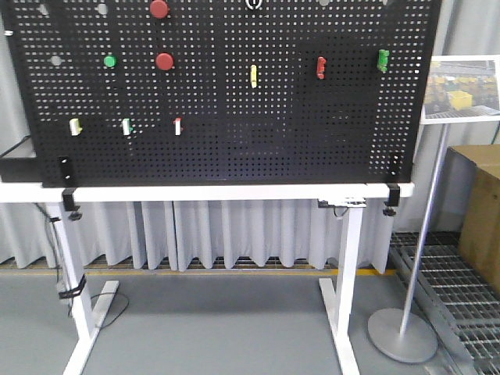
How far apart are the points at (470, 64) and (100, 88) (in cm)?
110.2
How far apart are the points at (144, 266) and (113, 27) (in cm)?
140.9
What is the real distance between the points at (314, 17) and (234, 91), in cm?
25.2
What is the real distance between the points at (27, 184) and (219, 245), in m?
1.132
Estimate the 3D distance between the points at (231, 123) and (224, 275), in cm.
122.8
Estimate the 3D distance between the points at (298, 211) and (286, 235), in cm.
13.8
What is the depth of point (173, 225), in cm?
189.5
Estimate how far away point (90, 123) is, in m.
0.981
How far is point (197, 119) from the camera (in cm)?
98.7
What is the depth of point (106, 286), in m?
1.956
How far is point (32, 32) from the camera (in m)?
0.879
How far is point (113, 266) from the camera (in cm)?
207.6
